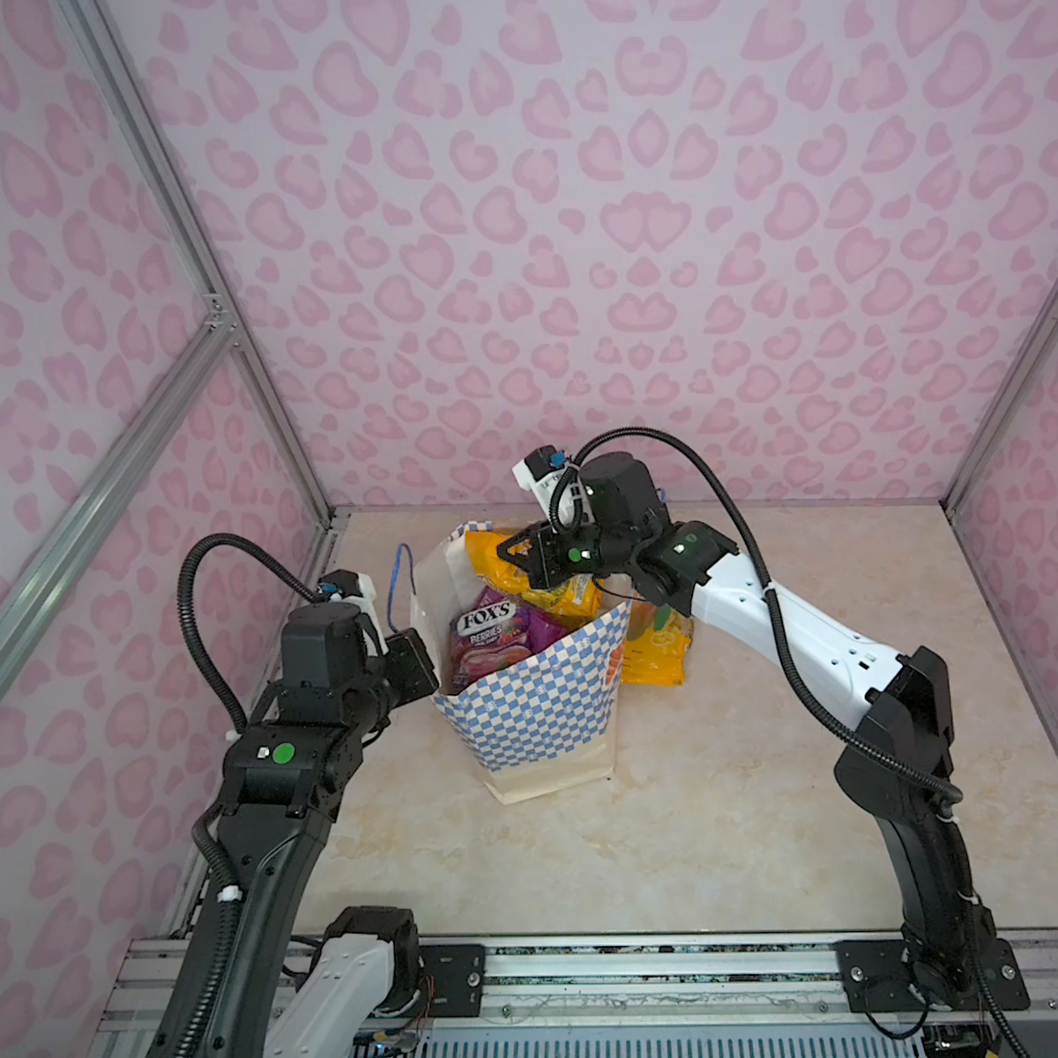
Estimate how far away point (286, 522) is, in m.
1.151
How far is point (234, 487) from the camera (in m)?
0.995
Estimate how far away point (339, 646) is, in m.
0.535
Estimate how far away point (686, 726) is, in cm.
95.6
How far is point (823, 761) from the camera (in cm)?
92.4
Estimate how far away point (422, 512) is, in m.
1.233
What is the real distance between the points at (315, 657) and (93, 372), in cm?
48.6
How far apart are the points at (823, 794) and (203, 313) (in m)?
1.076
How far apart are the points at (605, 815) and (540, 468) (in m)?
0.471
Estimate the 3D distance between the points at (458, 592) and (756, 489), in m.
0.610
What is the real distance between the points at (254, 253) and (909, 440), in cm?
106.7
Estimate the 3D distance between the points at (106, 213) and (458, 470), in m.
0.585
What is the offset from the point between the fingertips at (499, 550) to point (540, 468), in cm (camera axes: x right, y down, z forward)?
5.7, -8.6, -7.8
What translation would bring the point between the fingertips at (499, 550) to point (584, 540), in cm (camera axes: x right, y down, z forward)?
10.3, -0.9, -9.0
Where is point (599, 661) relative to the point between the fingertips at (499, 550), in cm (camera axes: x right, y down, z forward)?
12.0, 12.9, -2.1
